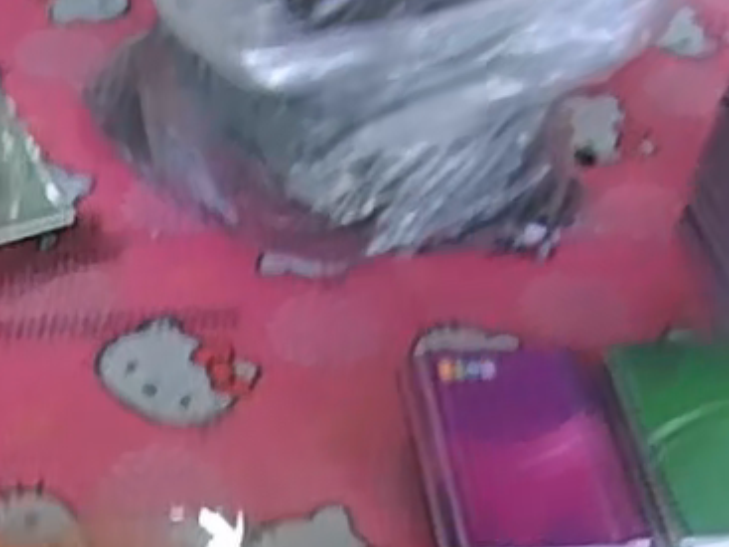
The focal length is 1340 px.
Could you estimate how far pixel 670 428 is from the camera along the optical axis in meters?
0.70

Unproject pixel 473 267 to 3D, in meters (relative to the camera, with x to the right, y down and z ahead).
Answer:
(0.070, -0.004, 0.870)

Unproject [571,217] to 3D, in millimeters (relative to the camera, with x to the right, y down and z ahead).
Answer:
(136, -36, 897)

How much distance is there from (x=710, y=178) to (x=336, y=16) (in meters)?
0.29

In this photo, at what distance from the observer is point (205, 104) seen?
0.80 meters

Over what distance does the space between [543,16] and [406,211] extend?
0.14 meters

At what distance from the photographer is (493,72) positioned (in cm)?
75.5

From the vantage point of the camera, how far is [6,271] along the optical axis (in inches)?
31.96

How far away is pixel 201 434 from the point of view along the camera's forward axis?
0.74 m

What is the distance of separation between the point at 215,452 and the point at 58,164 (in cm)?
26.2

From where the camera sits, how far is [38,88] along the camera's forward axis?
95.1 cm

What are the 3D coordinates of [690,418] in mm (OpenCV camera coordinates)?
(169, 76, 705)

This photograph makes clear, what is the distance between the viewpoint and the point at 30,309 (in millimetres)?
789

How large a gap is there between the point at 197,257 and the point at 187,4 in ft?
0.50

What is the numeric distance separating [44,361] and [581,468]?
1.015 feet

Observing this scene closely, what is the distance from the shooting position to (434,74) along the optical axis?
2.470 ft

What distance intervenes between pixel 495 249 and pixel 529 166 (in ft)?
0.20

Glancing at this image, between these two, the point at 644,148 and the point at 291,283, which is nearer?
the point at 291,283

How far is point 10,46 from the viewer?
994mm
